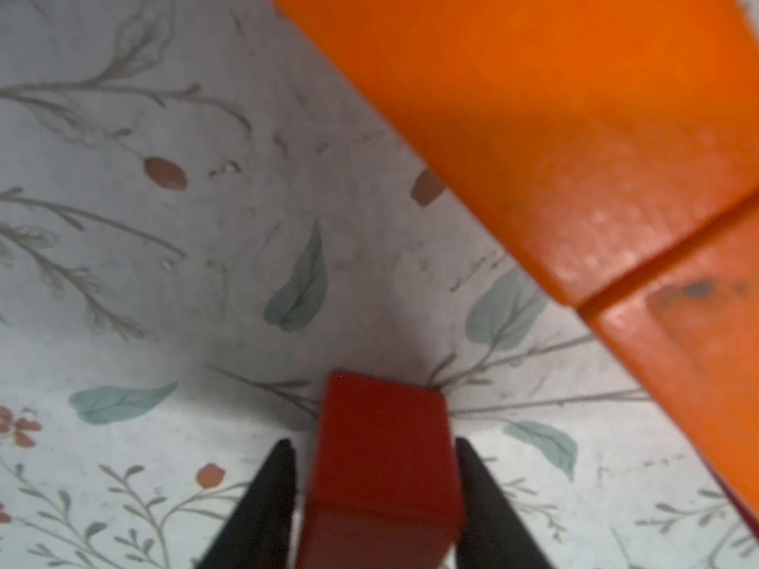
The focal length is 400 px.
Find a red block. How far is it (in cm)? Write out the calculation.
Location: (383, 498)
Endpoints: (311, 479), (462, 503)
Size in pixels = √((462 − 311)² + (503 − 479)²) = 153 px
Actual size ≈ 2.8 cm
Depth = focal length × actual size ÷ size in pixels = 400 × 2.8 ÷ 153 = 7.3 cm
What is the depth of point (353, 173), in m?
0.07
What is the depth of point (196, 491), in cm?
11.6
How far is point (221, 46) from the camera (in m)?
0.07
